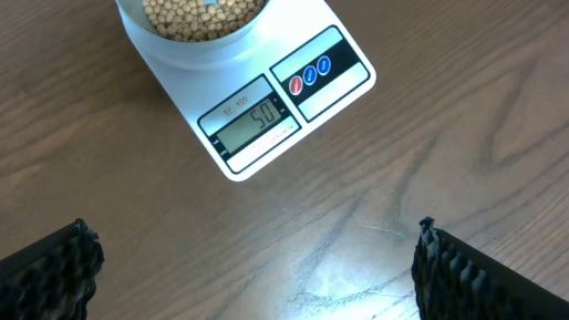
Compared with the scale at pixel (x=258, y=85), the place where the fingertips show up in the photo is lower.
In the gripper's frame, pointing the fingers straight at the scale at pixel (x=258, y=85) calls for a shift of 1 mm left and 32 mm down.
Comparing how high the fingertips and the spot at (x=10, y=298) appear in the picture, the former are higher.
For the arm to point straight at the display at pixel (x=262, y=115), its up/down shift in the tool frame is 54 mm down.
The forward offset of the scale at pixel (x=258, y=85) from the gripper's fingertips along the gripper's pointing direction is 207 mm.
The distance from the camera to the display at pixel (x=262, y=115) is 295 mm.
